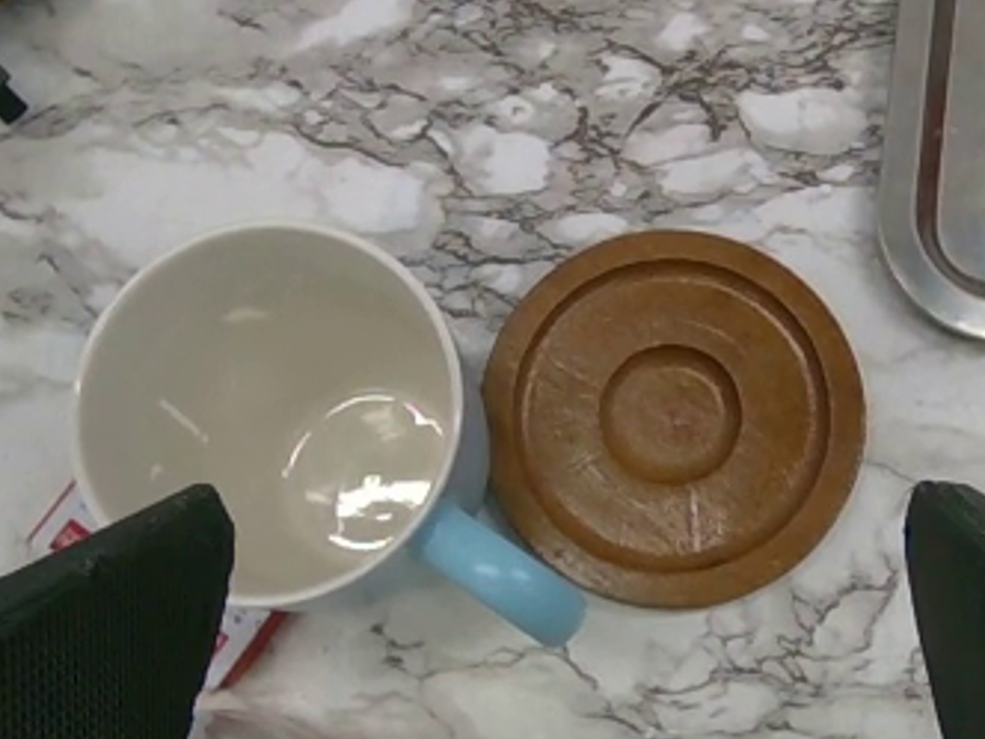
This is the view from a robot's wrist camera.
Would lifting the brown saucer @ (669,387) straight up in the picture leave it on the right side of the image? Yes.
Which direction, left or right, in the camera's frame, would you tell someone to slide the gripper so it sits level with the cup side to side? Left.
